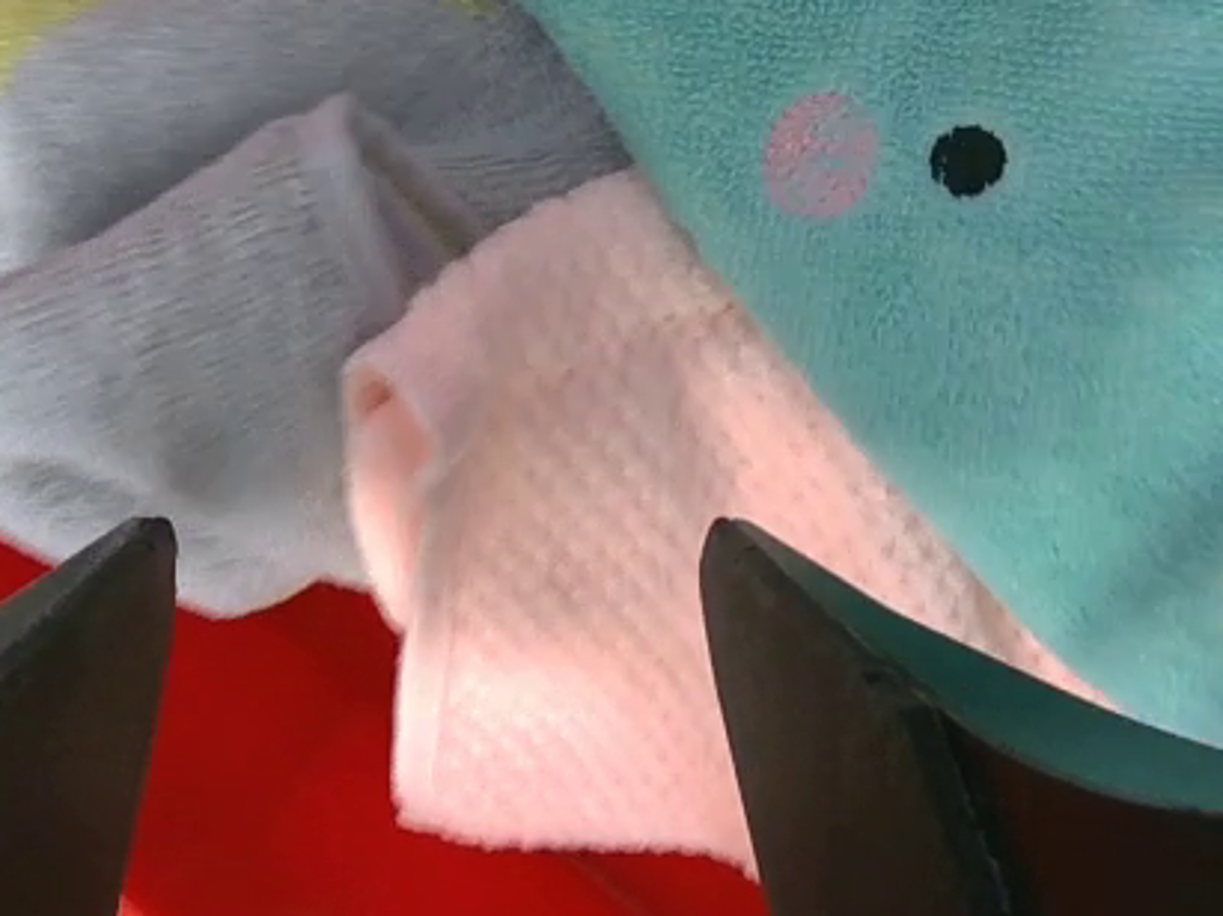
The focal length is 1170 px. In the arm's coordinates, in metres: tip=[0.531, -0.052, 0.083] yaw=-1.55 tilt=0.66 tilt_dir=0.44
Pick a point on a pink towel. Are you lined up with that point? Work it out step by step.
Pink towel: at (572, 402)
Going straight down, the gripper lands at: (447, 530)
Offset right in the image ≈ 0.015 m
Offset up in the image ≈ 0.017 m
Image right, in the arm's axes = (cos(yaw), sin(yaw)) = (cos(-1.55), sin(-1.55)) = (0.021, -1.000)
Image up, in the arm's axes = (-sin(yaw), cos(yaw)) = (1.000, 0.021)
Move = offset right * image right + offset up * image up = 0.015 * (0.021, -1.000) + 0.017 * (1.000, 0.021) = (0.017, -0.015) m
Target = tip + move = (0.531, -0.052) + (0.017, -0.015) = (0.548, -0.067) m
Length of the move = sqrt(0.017^2 + (-0.015)^2) = 0.023 m
Lined up (within 0.02 m)? 0.023 >= 0.02, so no
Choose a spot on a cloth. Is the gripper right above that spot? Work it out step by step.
Cloth: at (968, 1)
Going straight down, the gripper lands at: (447, 530)
Offset right in the image ≈ 0.059 m
Offset up in the image ≈ 0.066 m
Image right, in the arm's axes = (cos(yaw), sin(yaw)) = (cos(-1.55), sin(-1.55)) = (0.021, -1.000)
Image up, in the arm's axes = (-sin(yaw), cos(yaw)) = (1.000, 0.021)
Move = offset right * image right + offset up * image up = 0.059 * (0.021, -1.000) + 0.066 * (1.000, 0.021) = (0.067, -0.058) m
Target = tip + move = (0.531, -0.052) + (0.067, -0.058) = (0.598, -0.110) m
Length of the move = sqrt(0.067^2 + (-0.058)^2) = 0.089 m
Lined up (within 0.02 m)? 0.089 >= 0.02, so no
